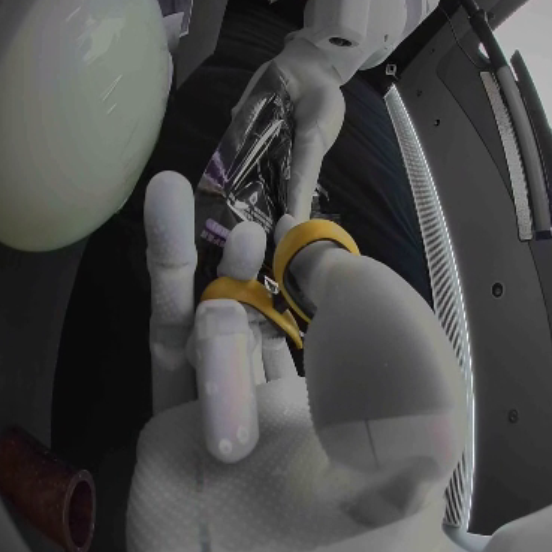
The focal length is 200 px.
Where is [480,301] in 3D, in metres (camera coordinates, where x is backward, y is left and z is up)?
(-0.841, -1.285, -0.125)

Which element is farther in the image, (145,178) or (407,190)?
(407,190)

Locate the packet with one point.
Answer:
[247, 147]

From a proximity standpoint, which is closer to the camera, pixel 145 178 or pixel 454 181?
pixel 145 178

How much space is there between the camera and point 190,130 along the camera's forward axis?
0.766 m

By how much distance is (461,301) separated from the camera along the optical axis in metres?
0.964

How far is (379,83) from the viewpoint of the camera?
188.5cm

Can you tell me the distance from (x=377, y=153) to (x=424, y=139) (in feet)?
1.918

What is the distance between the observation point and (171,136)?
0.717m

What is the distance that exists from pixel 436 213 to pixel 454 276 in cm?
45.8

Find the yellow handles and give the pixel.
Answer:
[247,292]

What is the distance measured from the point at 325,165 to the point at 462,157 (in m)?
1.191

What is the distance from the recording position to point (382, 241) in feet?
3.753

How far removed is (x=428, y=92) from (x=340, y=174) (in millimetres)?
1571

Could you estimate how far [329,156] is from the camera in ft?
3.724

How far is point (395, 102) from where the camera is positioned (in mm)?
1781

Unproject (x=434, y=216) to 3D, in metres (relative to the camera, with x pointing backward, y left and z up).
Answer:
(-1.257, -1.252, 0.398)

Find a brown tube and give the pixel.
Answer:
(47,492)

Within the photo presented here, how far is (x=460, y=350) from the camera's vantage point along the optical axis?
0.906 metres

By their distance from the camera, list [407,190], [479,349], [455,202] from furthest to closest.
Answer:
1. [407,190]
2. [455,202]
3. [479,349]
